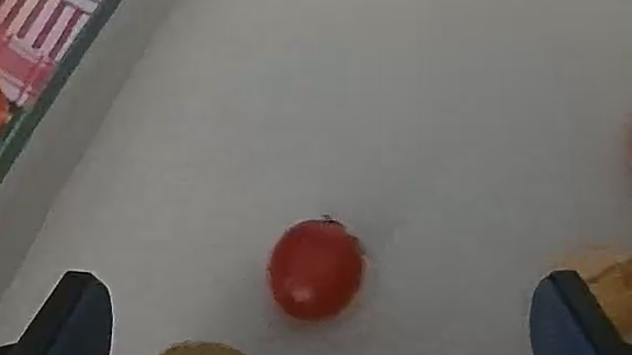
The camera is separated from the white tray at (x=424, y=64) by 22 cm.
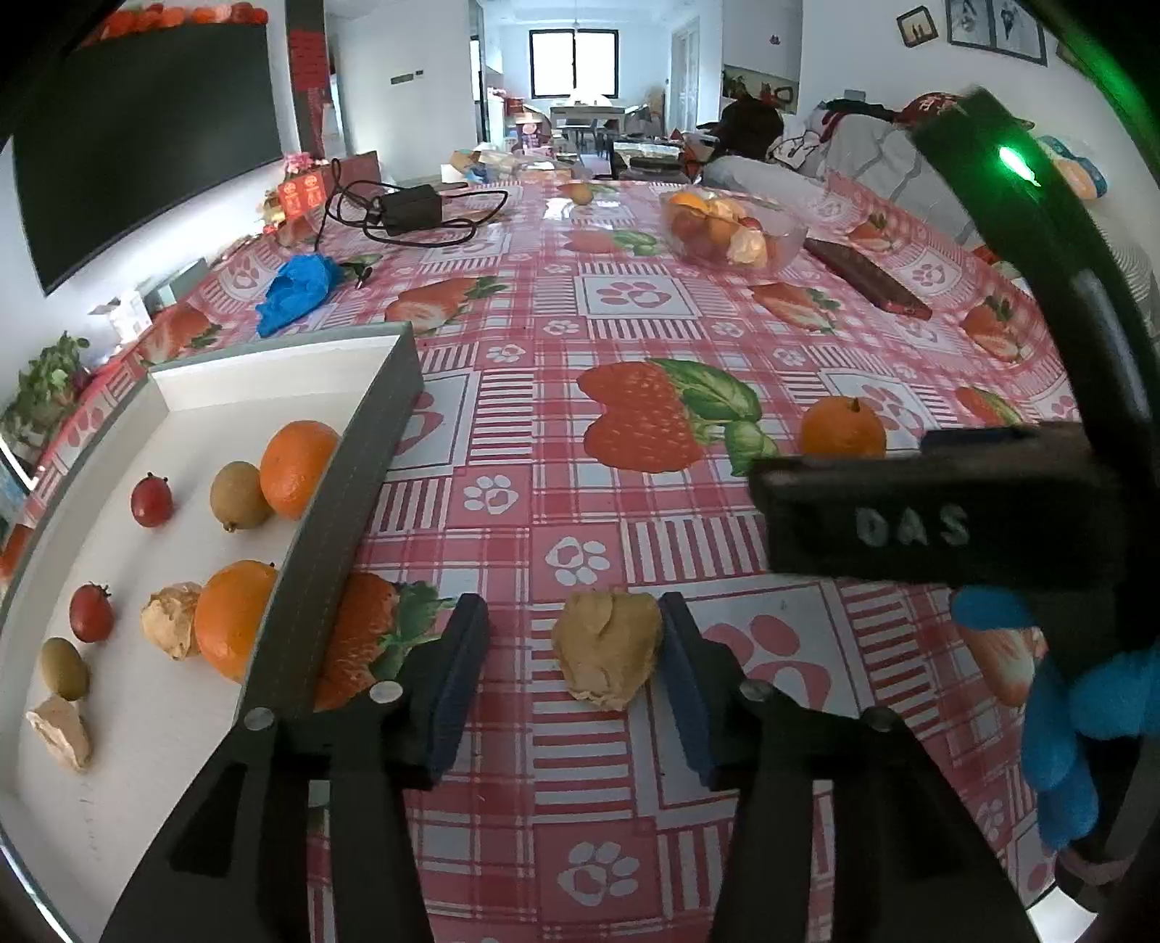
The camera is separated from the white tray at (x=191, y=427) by 19 cm.
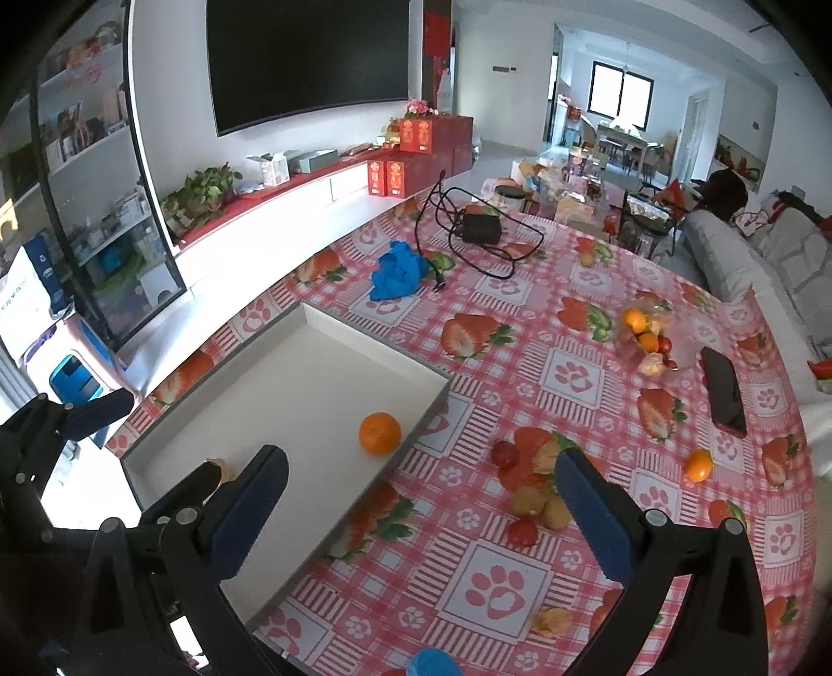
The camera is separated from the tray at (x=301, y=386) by 32 cm.
